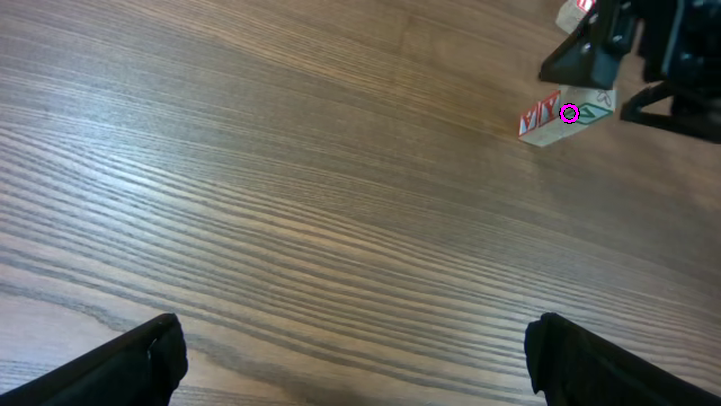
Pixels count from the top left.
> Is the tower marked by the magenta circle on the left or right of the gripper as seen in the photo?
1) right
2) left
1
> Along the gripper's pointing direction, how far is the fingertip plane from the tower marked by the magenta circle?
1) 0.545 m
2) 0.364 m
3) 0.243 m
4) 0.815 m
3
